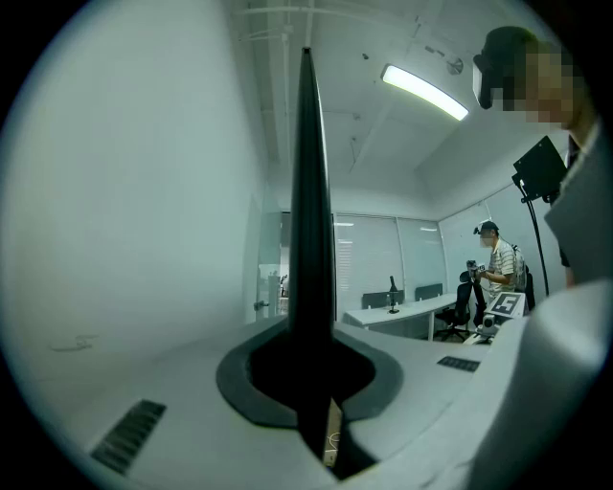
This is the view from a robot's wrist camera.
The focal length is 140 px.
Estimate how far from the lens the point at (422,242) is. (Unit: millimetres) 2232mm
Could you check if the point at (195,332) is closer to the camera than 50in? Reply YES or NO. YES
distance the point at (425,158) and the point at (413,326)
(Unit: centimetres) 314.9cm
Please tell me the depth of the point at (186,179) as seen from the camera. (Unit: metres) 0.500m
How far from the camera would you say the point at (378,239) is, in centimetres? 216.8cm
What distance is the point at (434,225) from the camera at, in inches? 92.1in
